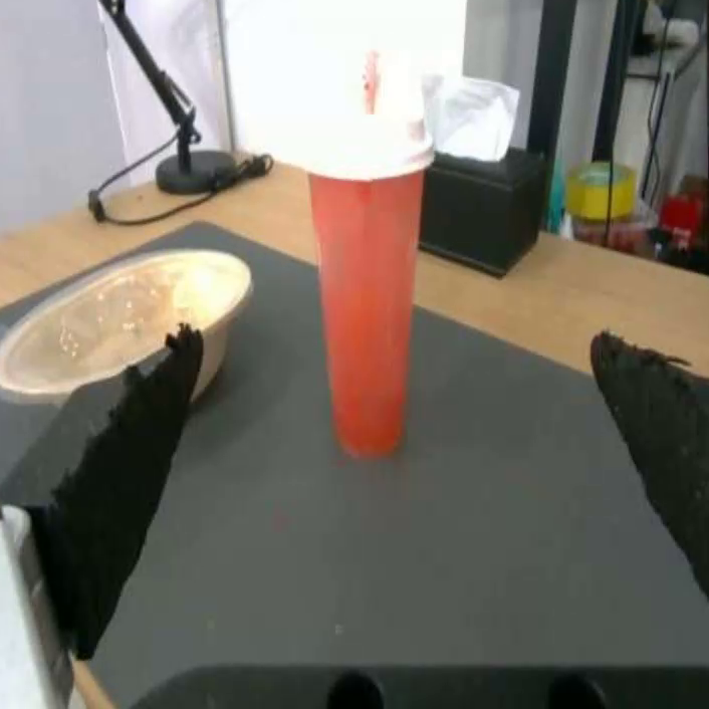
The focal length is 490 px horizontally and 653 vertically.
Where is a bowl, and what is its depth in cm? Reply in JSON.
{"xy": [122, 312], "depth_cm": 45.1}
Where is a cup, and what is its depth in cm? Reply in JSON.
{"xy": [369, 288], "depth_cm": 32.2}
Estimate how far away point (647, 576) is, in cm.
30.8
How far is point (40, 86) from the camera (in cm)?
107.2
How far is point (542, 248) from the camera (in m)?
0.667
